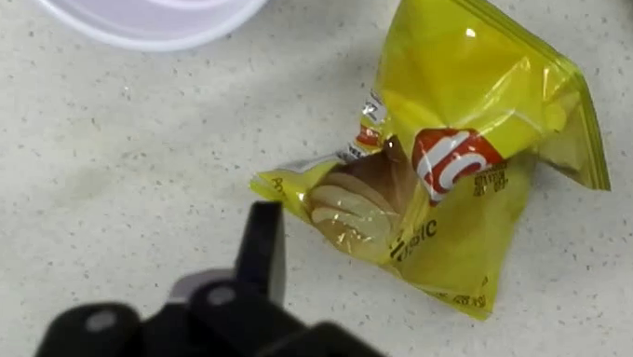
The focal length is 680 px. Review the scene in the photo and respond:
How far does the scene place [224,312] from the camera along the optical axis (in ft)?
0.356

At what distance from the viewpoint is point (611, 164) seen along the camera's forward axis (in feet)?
1.016

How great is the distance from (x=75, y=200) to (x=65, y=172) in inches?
0.67

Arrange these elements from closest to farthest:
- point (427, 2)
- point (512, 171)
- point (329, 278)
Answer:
1. point (427, 2)
2. point (512, 171)
3. point (329, 278)

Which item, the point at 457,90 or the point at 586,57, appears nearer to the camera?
the point at 457,90

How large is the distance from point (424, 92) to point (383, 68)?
0.069ft

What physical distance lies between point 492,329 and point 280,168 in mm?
143

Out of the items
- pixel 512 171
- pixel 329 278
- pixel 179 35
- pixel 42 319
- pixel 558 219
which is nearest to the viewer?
pixel 179 35

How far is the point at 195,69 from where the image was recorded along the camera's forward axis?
0.324 metres

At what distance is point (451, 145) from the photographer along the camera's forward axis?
0.234 metres

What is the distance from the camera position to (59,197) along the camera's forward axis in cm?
37.3

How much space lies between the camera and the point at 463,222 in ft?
0.924

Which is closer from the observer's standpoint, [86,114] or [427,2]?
[427,2]

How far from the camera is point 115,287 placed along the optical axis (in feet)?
1.298

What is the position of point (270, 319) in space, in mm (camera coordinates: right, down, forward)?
(-7, 22, 106)

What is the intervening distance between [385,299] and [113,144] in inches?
6.48

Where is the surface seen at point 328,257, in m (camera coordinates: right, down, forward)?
(0.006, 0.042, 0.361)

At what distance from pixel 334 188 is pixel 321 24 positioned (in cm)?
7.6

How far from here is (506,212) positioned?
0.986 ft

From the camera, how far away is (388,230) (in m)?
0.273

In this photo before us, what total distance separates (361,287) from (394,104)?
0.474 feet

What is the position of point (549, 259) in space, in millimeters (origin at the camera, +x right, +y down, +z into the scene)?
(117, 40, 339)

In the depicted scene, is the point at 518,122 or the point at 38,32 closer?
the point at 518,122
